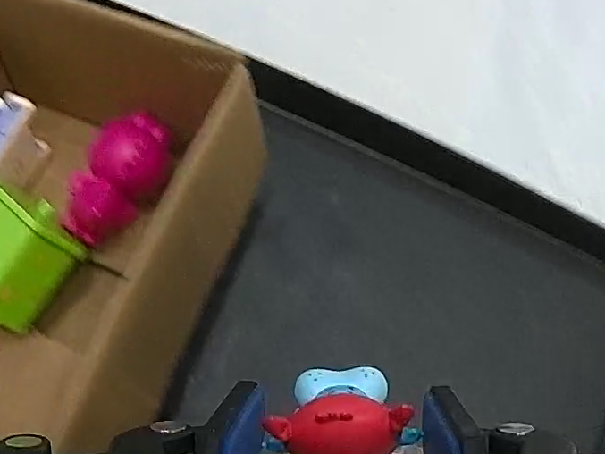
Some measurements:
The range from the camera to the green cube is ten inches.
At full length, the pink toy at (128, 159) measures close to three inches.
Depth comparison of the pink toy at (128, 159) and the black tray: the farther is the black tray.
